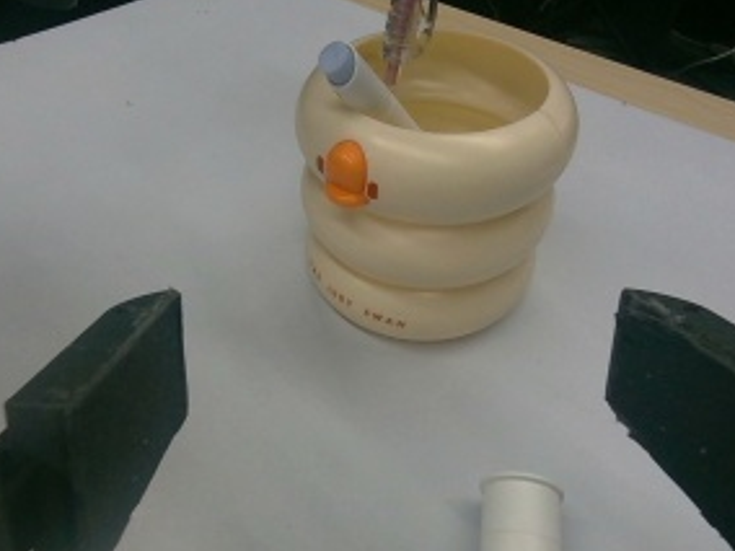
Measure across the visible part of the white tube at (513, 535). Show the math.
Actual size: about 2.2 cm
Edge pixels: (482, 535), (560, 535)
Size in pixels = 560 - 482 = 78 px
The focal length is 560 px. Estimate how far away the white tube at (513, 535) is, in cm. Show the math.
Distance = focal length * actual size / size in pixels = 560 * 2.2 / 78 = 15.8 cm
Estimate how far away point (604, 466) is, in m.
0.201
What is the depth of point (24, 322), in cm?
25.1
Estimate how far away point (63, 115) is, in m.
0.370
